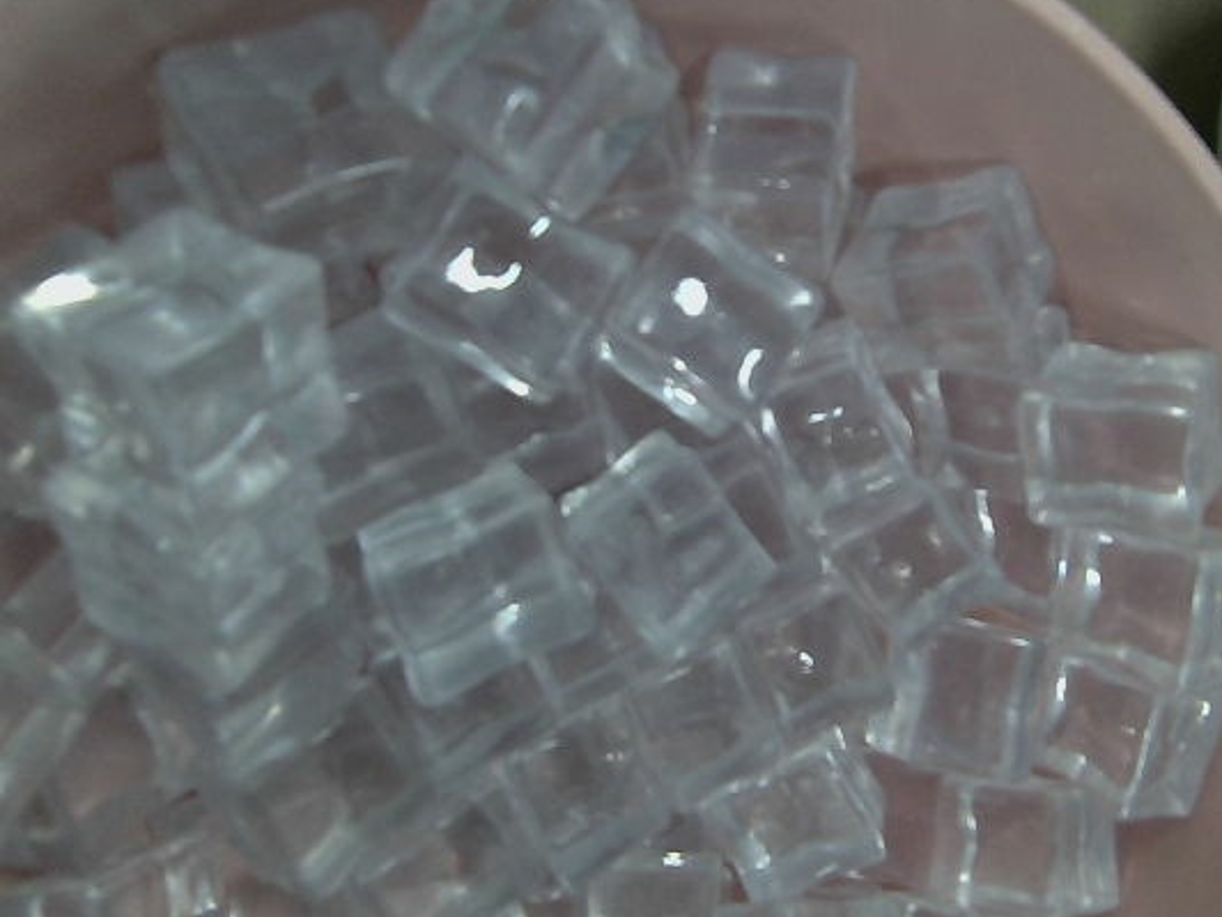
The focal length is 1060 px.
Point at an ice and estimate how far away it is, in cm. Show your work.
Pixel: (529, 63)
Opposite edges: (432, 0), (643, 139)
Size in pixels = sqrt((643 - 432)**2 + (139 - 0)**2) = 253 px
Physical size ~ 2.9 cm
Distance = focal length * physical size / size in pixels = 1060 * 2.9 / 253 = 12.2 cm
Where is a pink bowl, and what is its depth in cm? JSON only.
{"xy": [981, 70], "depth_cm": 14.1}
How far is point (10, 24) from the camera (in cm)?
9.8
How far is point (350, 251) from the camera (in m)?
0.129
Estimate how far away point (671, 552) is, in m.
0.156
